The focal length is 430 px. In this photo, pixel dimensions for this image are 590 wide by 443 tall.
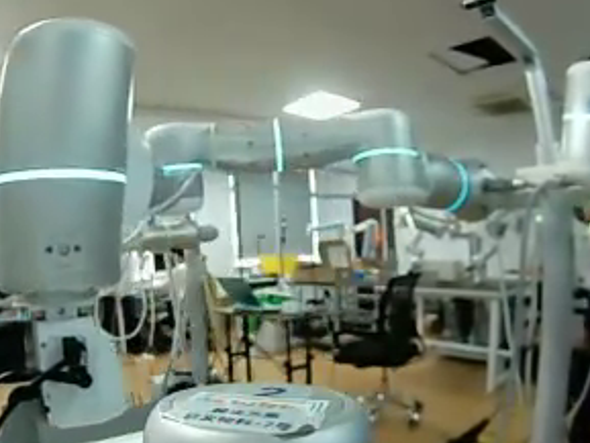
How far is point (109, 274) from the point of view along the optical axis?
0.874ft

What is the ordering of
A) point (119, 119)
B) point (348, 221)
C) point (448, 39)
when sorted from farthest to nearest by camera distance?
1. point (348, 221)
2. point (448, 39)
3. point (119, 119)

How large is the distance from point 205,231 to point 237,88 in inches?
83.18

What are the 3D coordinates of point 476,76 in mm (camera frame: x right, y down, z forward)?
(1662, -1405, 3616)

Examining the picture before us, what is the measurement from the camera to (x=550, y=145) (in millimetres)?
948

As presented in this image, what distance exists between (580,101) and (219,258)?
501.8 centimetres

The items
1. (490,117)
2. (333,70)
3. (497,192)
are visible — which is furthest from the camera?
(490,117)

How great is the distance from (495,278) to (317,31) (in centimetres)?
245.5

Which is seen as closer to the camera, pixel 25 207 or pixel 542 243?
pixel 25 207

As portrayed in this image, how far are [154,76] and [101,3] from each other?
1.22 meters

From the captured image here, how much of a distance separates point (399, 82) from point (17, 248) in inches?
159.72

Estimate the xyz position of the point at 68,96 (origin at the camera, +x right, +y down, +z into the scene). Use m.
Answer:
(-0.138, -0.085, 0.238)

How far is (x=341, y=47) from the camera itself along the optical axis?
3.23 m

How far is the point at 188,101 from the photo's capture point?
4.05 meters

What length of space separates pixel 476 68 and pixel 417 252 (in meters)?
1.76

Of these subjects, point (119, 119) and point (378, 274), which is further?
point (378, 274)

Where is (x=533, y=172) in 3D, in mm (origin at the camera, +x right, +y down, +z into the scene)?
(573, -143, 932)

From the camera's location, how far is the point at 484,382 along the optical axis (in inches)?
116.34

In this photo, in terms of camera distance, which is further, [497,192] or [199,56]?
[199,56]

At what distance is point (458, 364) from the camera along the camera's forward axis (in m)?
3.53

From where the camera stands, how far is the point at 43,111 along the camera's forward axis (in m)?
0.23

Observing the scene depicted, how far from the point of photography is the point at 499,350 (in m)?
2.83

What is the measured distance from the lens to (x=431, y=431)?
7.119ft
